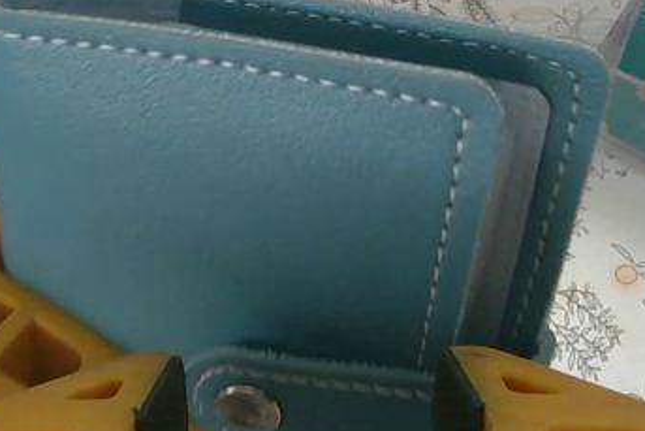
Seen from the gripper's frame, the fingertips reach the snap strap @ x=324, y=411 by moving 2 mm right, 10 mm down and 5 mm forward.
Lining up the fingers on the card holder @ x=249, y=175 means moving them 8 mm left and 26 mm up.
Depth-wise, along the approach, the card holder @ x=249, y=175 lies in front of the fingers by 9 mm.
